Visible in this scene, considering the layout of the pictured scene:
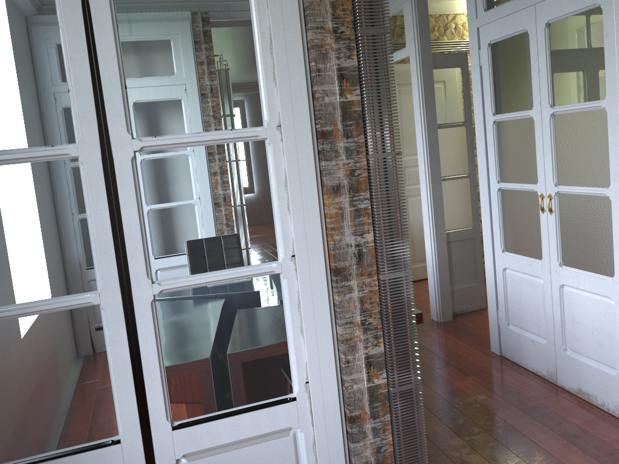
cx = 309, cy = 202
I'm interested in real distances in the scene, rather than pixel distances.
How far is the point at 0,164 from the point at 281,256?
0.85m

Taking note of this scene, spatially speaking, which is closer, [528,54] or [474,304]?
[528,54]

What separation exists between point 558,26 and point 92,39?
7.73 feet

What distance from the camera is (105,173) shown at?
154cm

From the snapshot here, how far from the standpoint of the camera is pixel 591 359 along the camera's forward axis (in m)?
2.88

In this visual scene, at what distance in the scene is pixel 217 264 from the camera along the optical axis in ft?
5.47

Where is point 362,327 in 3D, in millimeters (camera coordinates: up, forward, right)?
(-420, 1787, 177)

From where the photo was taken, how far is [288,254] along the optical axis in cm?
172

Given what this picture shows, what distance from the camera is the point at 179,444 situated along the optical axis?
1.66m

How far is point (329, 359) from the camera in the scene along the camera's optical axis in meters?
1.77

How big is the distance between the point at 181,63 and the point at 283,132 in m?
0.37

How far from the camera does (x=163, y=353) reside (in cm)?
164

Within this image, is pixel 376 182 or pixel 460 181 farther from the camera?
pixel 460 181

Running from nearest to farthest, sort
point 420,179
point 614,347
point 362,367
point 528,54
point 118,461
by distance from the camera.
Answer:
point 118,461 < point 362,367 < point 614,347 < point 528,54 < point 420,179

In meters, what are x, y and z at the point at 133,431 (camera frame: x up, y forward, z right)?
(-0.69, 1.61, -0.53)

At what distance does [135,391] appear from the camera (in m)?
1.61

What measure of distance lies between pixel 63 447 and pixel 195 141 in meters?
0.98

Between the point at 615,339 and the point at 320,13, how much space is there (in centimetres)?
224

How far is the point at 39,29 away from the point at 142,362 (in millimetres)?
998

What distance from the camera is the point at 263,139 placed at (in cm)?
168

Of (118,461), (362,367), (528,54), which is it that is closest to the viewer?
(118,461)

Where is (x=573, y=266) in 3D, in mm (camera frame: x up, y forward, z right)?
(-349, 2919, 1439)

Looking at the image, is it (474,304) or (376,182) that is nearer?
(376,182)
